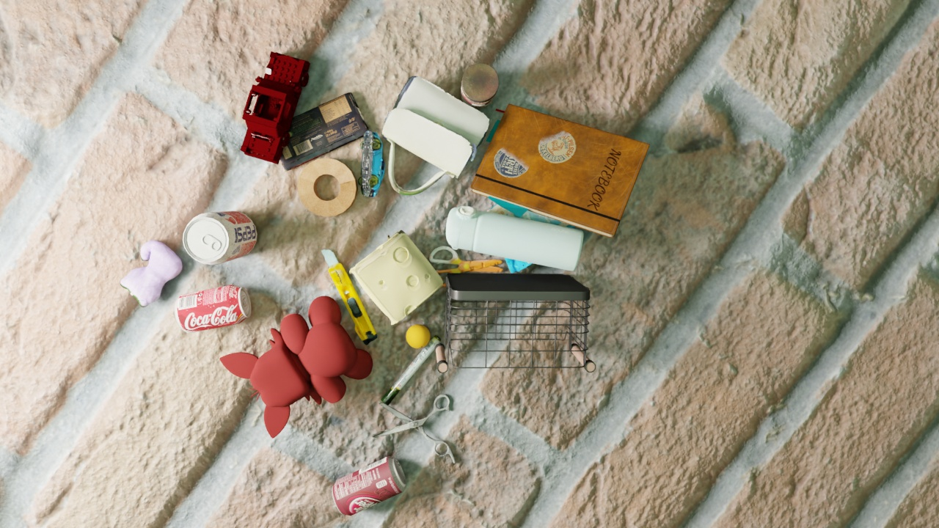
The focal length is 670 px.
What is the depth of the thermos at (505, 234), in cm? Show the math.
Edge pixels: (446, 223), (581, 250)
Physical size parallel to the image plane ≈ 21.2 cm
Size in pixels = √((581 - 446)² + (250 - 223)²) = 138 px
Distance = focal length × physical size / size in pixels = 670 × 21.2 / 138 = 102.9 cm
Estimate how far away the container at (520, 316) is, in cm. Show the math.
Edge pixels: (446, 319), (589, 323)
Physical size parallel to the image plane ≈ 22.4 cm
Size in pixels = √((589 - 446)² + (323 - 319)²) = 143 px
Distance = focal length × physical size / size in pixels = 670 × 22.4 / 143 = 105.0 cm
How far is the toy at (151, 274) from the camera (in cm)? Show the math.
Edge pixels: (170, 248), (130, 294)
Physical size parallel to the image plane ≈ 9.9 cm
Size in pixels = √((170 - 130)² + (294 - 248)²) = 61 px
Distance = focal length × physical size / size in pixels = 670 × 9.9 / 61 = 108.7 cm
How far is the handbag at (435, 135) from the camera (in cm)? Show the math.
Edge pixels: (454, 97), (397, 193)
Physical size parallel to the image plane ≈ 17.7 cm
Size in pixels = √((454 - 397)² + (193 - 97)²) = 112 px
Distance = focal length × physical size / size in pixels = 670 × 17.7 / 112 = 105.9 cm
